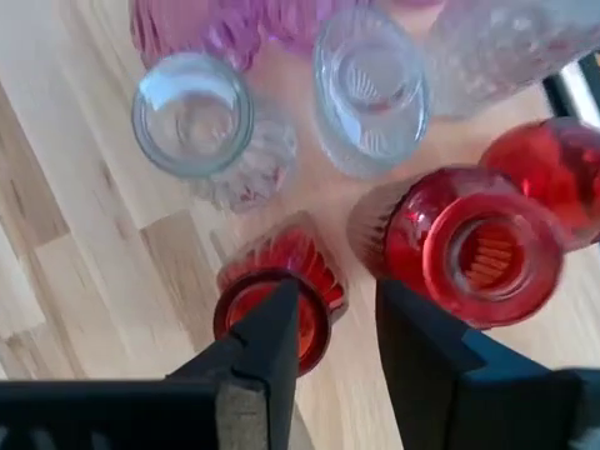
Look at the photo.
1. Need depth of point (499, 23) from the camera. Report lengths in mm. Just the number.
134
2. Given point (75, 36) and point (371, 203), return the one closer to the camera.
point (371, 203)
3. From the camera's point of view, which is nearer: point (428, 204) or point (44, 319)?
point (428, 204)
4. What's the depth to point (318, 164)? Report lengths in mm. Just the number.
234
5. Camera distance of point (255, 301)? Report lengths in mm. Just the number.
129
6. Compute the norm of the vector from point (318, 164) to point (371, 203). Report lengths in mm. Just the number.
38
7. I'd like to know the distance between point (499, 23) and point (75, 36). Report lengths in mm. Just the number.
270
